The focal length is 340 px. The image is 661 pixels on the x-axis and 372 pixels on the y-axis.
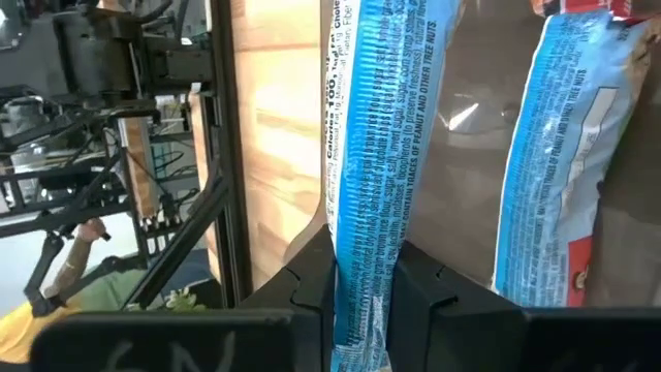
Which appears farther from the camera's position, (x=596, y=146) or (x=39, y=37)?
(x=39, y=37)

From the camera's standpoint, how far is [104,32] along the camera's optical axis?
0.939 ft

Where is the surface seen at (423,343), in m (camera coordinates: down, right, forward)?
(0.032, 0.019, 0.066)

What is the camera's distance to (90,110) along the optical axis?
307mm

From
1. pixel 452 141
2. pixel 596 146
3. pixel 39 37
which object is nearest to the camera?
pixel 596 146

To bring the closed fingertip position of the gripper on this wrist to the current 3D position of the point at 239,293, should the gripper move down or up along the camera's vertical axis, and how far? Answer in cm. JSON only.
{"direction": "down", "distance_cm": 12.9}

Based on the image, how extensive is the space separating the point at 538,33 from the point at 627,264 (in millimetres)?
92

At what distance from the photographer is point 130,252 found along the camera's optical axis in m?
1.528

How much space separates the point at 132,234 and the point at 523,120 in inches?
68.69

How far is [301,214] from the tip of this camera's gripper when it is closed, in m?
0.207

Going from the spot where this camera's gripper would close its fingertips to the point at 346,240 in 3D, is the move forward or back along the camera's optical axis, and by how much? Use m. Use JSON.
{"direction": "back", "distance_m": 0.028}

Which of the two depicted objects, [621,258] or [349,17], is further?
[621,258]

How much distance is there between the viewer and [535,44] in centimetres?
13.1

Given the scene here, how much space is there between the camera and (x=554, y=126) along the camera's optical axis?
0.105 meters

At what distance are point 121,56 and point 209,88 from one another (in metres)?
0.089

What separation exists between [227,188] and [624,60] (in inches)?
14.48

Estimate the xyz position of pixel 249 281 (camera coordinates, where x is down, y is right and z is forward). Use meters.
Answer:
(0.130, -0.106, 0.447)

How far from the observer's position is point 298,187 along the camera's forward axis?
1.001ft

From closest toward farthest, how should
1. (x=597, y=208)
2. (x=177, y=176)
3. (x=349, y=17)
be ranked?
(x=349, y=17), (x=597, y=208), (x=177, y=176)

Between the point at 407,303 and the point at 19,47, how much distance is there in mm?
374

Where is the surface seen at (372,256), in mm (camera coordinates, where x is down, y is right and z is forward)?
(17, 10, 81)

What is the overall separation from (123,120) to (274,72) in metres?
1.110

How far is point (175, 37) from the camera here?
35.0 centimetres

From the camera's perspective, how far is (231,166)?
0.394 metres

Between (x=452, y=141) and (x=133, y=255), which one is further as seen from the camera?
(x=133, y=255)

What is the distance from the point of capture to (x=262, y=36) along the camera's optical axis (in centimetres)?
30.4

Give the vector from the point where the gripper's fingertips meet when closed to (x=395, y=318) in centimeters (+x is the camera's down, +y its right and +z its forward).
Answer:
(1.5, 0.6, -2.7)
